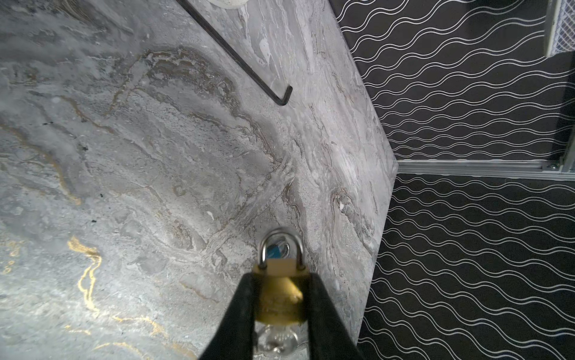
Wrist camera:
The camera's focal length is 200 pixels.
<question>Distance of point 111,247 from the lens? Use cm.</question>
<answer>19.6 centimeters</answer>
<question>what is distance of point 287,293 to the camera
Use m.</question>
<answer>0.079 meters</answer>
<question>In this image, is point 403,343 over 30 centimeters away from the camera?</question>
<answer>yes</answer>
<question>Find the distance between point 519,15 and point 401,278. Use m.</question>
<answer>0.636 meters</answer>
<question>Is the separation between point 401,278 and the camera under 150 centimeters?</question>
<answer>yes</answer>
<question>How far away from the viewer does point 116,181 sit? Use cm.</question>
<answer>19.7 centimeters</answer>
